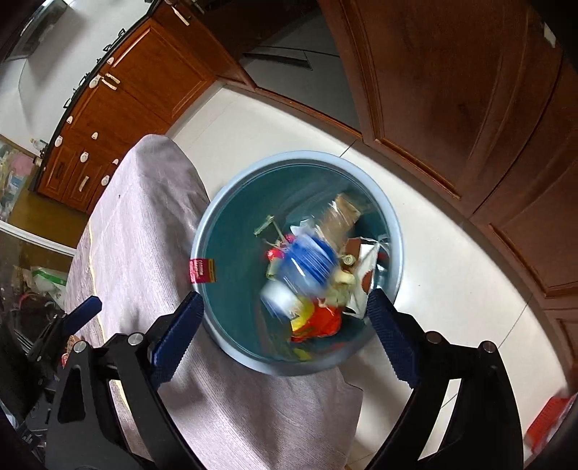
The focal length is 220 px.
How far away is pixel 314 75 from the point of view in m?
0.468

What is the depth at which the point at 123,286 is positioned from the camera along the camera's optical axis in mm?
232

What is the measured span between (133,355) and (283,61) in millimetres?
693

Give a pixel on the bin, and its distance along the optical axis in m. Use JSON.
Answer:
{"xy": [392, 231], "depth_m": 0.174}

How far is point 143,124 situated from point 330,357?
4.823 feet

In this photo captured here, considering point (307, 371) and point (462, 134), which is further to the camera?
point (462, 134)

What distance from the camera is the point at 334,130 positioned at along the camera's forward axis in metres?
0.750

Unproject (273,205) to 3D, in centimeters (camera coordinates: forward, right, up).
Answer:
(31.7, -1.9, 3.9)

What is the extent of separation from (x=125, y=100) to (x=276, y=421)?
1469 mm

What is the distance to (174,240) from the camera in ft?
0.855

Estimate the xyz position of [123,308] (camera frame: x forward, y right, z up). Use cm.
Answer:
(22.2, -21.5, -9.9)

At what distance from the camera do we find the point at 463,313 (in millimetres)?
427

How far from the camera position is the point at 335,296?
0.260 m

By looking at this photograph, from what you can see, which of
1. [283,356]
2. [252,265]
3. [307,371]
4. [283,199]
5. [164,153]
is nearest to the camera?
[307,371]

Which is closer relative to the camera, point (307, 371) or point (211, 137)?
point (307, 371)

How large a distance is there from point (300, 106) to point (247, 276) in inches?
25.83

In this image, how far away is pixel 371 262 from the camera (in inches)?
9.95

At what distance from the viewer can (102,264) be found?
0.286 m

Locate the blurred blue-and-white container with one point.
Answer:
(307, 264)
